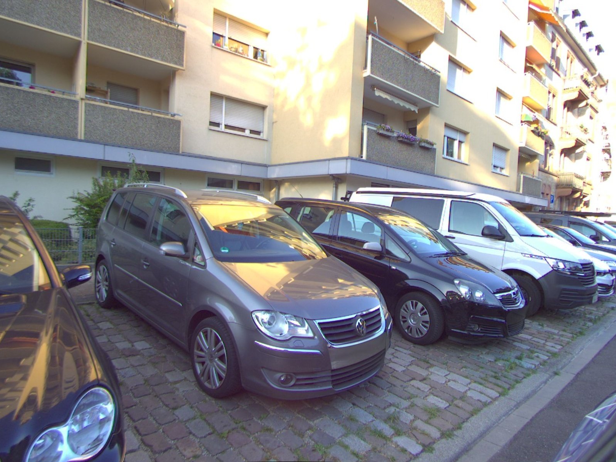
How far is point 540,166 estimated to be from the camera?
2471 centimetres

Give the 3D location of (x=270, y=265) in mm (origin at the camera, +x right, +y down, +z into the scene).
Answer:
(-330, 289, 3319)

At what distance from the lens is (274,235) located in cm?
407

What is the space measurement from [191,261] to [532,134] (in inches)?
953

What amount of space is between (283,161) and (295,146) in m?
0.82

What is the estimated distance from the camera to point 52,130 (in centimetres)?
990

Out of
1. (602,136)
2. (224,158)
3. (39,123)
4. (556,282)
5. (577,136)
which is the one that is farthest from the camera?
(602,136)

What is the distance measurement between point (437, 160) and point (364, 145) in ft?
14.8

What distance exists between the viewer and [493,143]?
64.5ft

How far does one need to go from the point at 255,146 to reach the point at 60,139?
256 inches

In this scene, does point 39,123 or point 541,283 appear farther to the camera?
point 39,123

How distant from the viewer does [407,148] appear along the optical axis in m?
13.7

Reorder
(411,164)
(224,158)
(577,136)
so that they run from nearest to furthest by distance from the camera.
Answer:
1. (224,158)
2. (411,164)
3. (577,136)

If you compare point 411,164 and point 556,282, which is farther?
point 411,164

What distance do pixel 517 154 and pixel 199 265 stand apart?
23.1m

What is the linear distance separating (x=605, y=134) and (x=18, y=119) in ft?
148

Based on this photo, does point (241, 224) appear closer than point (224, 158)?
Yes

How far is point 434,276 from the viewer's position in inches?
180

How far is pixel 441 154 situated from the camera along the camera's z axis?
52.8 ft

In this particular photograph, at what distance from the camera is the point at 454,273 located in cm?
458

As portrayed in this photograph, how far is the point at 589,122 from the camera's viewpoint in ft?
102

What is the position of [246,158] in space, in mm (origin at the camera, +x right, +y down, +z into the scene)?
(-2330, -2599, 14151)

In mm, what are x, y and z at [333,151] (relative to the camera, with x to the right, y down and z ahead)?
(837, -2493, 12519)
